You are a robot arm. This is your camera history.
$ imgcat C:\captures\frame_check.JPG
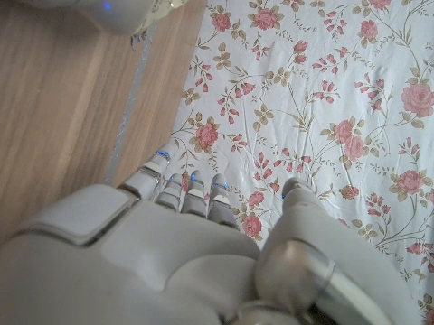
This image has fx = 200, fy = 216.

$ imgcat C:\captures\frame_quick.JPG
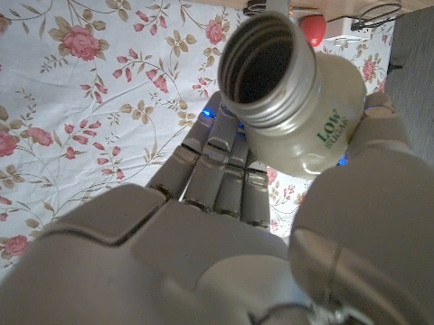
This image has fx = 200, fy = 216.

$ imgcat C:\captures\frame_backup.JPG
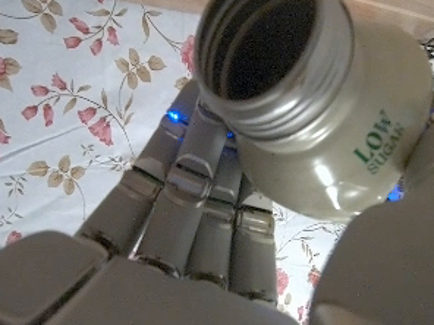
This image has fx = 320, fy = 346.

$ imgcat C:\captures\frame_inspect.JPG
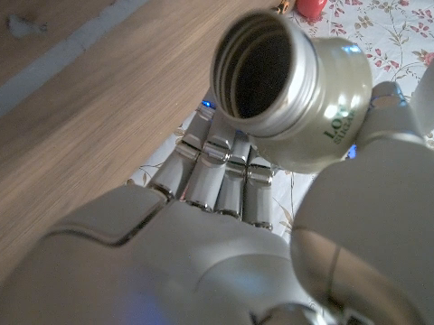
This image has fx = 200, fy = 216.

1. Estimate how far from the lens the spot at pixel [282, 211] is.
16.5 inches
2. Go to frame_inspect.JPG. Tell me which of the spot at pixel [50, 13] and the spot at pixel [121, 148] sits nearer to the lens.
the spot at pixel [50, 13]
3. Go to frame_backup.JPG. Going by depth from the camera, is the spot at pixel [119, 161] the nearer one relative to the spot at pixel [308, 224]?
yep
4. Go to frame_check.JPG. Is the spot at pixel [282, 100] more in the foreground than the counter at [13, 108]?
nope
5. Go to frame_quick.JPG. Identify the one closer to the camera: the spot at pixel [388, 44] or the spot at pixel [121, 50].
the spot at pixel [121, 50]
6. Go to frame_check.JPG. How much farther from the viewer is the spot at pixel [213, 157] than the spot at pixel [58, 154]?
14.9 inches
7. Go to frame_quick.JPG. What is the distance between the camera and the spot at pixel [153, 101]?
19.2 inches
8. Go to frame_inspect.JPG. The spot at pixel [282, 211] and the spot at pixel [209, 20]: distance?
13.9 inches
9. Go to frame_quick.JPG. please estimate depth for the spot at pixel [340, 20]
22.8 inches
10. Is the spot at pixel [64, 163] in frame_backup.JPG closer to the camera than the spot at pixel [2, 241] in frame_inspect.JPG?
nope
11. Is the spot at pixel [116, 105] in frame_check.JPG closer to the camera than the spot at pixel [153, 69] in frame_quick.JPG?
yep
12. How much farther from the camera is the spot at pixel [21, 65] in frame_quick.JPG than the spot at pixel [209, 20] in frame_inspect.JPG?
2.9 inches
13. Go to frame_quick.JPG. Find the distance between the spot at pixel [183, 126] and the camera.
20.8 inches
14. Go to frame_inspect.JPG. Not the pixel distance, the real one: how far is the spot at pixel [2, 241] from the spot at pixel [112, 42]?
10.3 inches
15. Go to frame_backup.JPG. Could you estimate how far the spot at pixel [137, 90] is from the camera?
18.9 inches
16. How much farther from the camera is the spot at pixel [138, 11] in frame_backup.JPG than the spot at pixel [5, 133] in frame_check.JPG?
15.1 inches
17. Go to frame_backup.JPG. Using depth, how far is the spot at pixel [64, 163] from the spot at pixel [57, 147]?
0.8 inches
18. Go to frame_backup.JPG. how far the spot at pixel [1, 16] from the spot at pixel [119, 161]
8.2 inches
